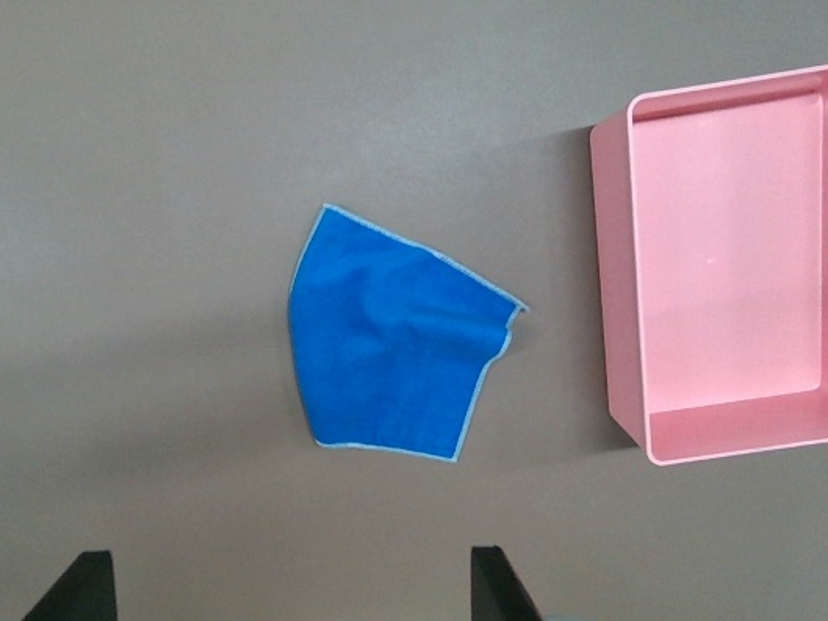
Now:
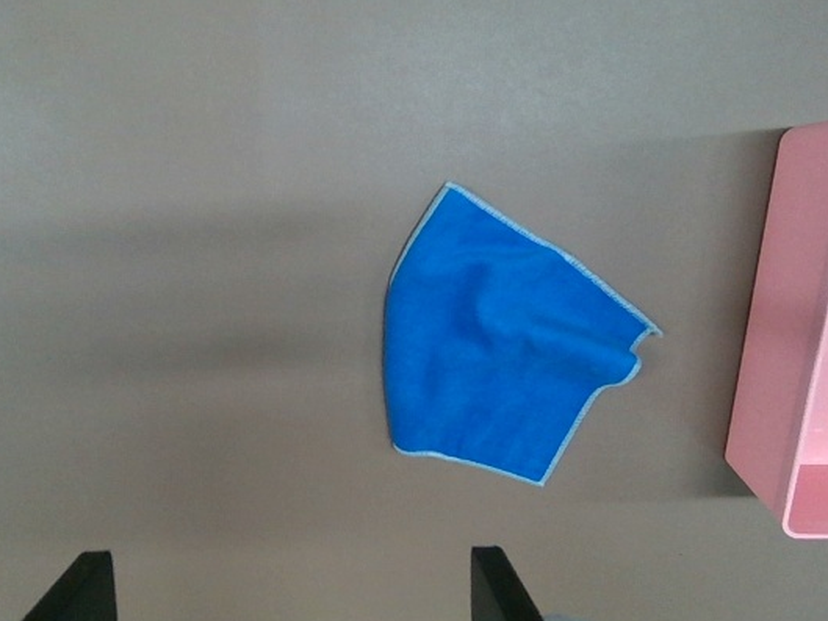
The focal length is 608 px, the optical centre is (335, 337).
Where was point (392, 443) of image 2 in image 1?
[313, 438]
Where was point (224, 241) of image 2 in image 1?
[144, 277]
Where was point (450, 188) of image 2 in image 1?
[326, 208]
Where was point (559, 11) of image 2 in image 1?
[391, 56]
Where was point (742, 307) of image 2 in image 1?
[593, 278]
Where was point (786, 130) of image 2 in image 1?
[592, 127]
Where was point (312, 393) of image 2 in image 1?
[237, 402]
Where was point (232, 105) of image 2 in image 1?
[137, 163]
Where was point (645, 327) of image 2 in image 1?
[515, 305]
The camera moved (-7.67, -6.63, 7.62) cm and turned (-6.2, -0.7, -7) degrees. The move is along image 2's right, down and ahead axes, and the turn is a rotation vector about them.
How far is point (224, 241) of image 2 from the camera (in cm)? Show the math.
In image 1: (144, 277)
Lens distortion: small
With the camera's turn undone = (144, 277) rotated by (6.2, 0.7, 7) degrees = (162, 187)
Parallax in x = 162 - 224 = -62 px
Pixels from centre = 162 - 335 = -173 px
Depth = (focal length · move right - pixels from centre · move ahead) / parallax = (608 · (-7.67) - (-173) · 7.62) / (-62) = (-4663.36 - (-1318.26)) / (-62) = -3345.1 / (-62) = 54.0 cm
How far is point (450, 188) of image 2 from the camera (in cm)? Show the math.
In image 1: (326, 208)
Lens distortion: small
With the camera's turn undone = (326, 208) rotated by (6.2, 0.7, 7) degrees = (354, 138)
Parallax in x = 354 - 450 = -96 px
Pixels from centre = 354 - 335 = 19 px
Depth = (focal length · move right - pixels from centre · move ahead) / parallax = (608 · (-7.67) - 19 · 7.62) / (-96) = (-4663.36 - 144.78) / (-96) = -4808.14 / (-96) = 50.1 cm
